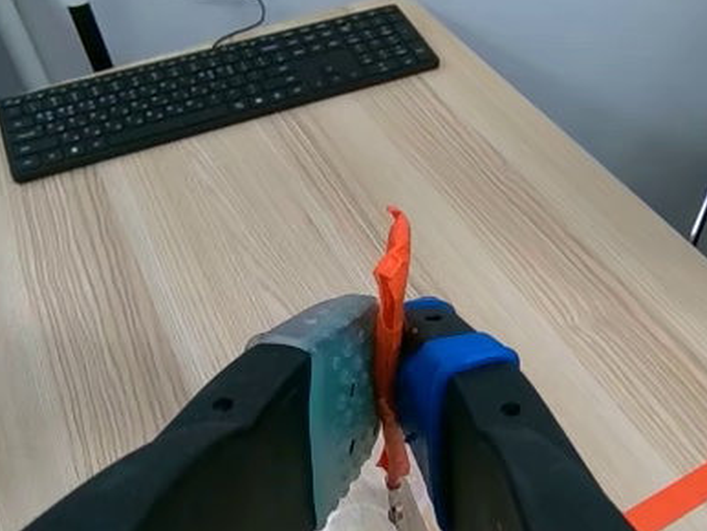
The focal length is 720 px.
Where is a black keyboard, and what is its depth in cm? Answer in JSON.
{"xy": [74, 125], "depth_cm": 66.3}
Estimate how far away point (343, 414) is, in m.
0.115
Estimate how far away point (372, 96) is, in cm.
72.8
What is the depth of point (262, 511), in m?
0.091
